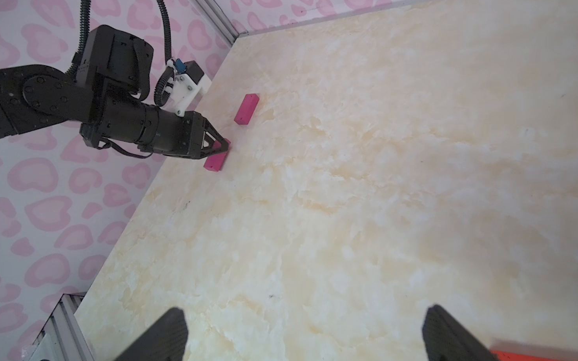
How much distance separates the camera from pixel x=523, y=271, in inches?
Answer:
8.6 in.
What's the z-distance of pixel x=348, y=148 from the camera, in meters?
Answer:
0.368 m.
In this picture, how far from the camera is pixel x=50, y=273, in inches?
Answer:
23.6 in.
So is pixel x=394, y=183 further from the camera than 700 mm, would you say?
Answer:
No.
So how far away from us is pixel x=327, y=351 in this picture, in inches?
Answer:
11.0 in.
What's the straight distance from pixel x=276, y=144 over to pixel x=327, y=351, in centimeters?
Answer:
29.1 cm.
